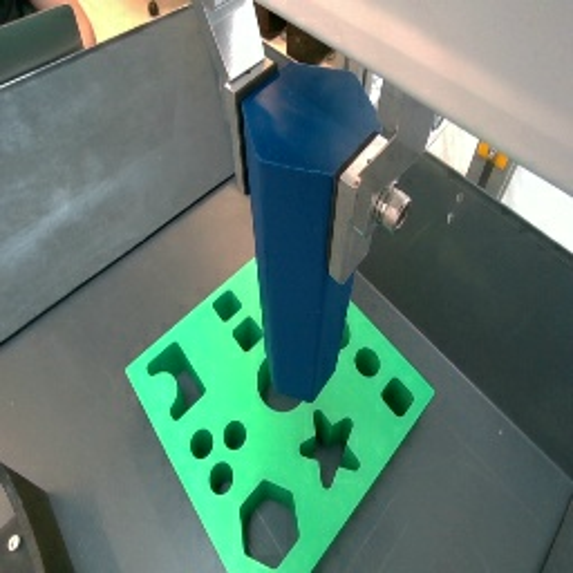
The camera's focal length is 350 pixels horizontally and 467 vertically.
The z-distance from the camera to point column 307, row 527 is 0.298 m.
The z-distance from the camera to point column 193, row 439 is 0.338 m.
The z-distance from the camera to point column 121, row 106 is 0.502 m.
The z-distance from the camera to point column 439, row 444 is 0.379 m.
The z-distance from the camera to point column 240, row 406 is 0.349 m.
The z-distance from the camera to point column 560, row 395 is 0.343 m.
